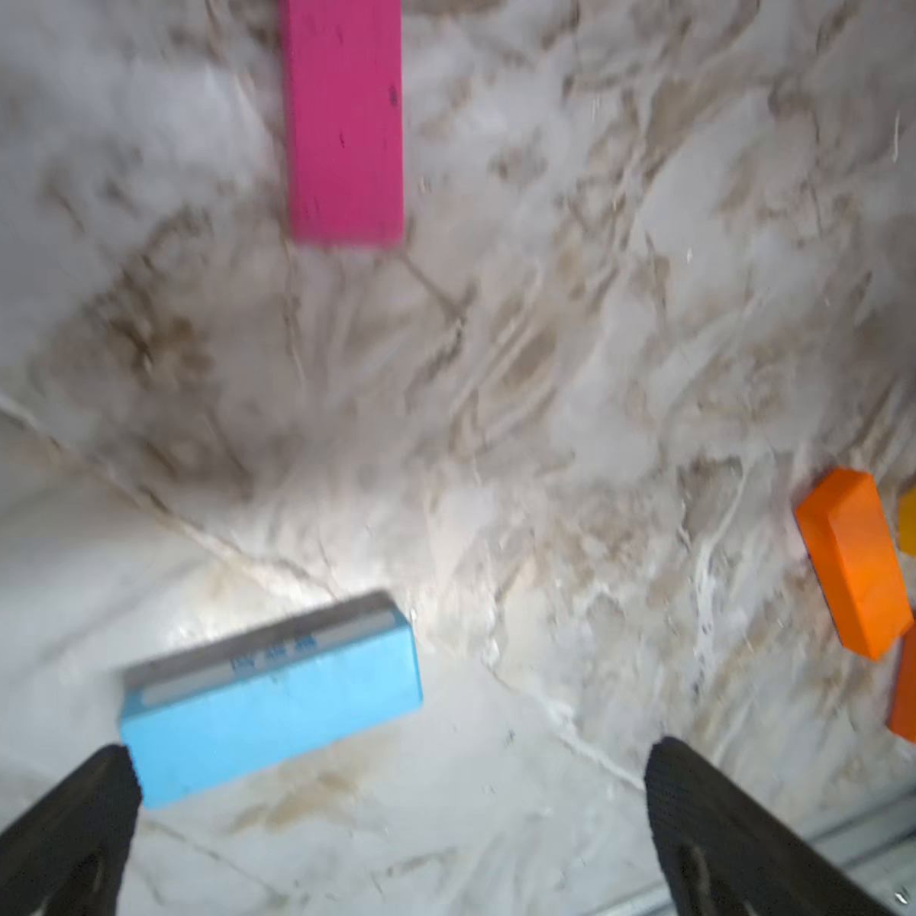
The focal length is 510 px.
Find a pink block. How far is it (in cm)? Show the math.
Location: (341, 36)
Endpoints: (288, 123), (401, 121)
Span in pixels = √((401 − 288)² + (123 − 121)²) = 113 px
Physical span ≈ 2.9 cm
Distance from the camera = focal length × physical span ÷ span in pixels = 510 × 2.9 ÷ 113 = 13.1 cm
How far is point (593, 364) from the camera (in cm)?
18.0
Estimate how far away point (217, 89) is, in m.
0.131
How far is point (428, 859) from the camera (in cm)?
19.7
